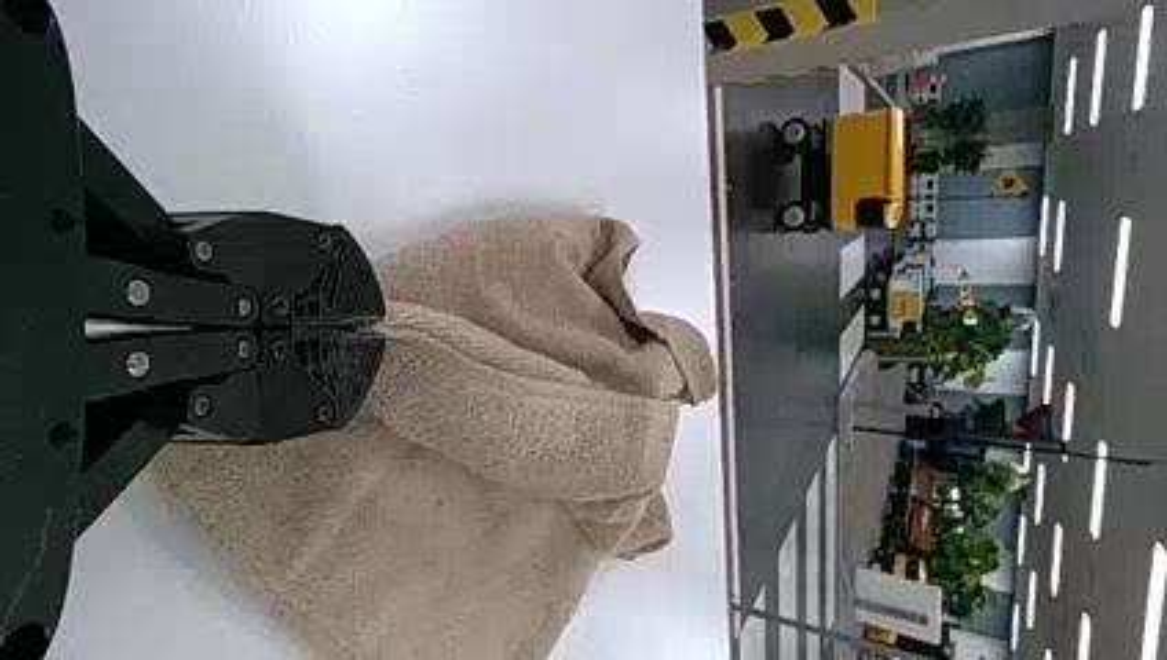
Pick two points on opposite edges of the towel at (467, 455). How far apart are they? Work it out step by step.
Physical size ≈ 23.5 cm
Opposite edges: (279, 619), (636, 309)
Apparent size = sqrt((636 - 279)^2 + (619 - 309)^2) = 473 px
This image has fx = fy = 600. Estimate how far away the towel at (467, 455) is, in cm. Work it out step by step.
Distance from the camera = focal length * physical size / apparent size = 600 * 23.5 / 473 = 29.8 cm
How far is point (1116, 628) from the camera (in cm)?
621.1
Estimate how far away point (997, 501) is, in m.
10.267
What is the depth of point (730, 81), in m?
2.634
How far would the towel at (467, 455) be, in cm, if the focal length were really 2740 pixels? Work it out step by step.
Distance from the camera = focal length * physical size / apparent size = 2740 * 23.5 / 473 = 136.1 cm
